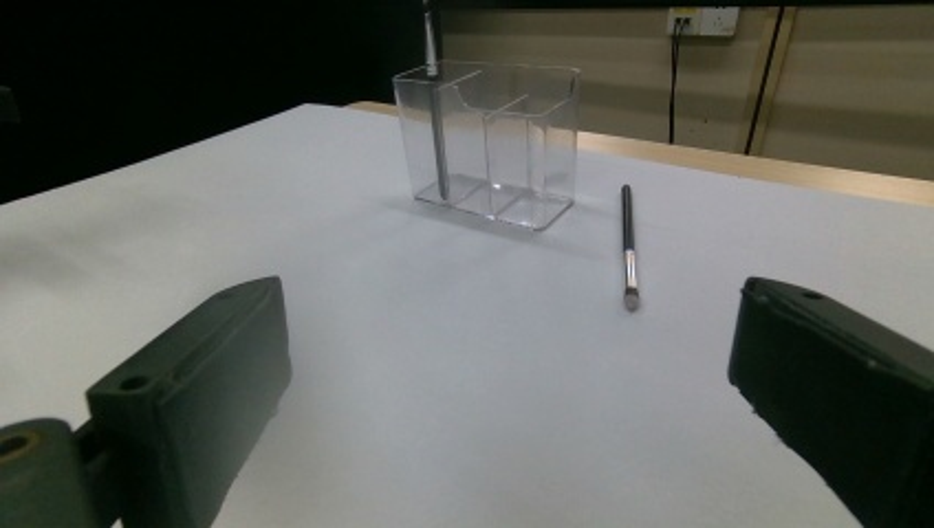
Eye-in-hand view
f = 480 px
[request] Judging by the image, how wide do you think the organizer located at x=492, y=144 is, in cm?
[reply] About 13.5 cm.
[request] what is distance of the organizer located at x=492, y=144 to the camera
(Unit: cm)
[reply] About 32.7 cm from the camera.
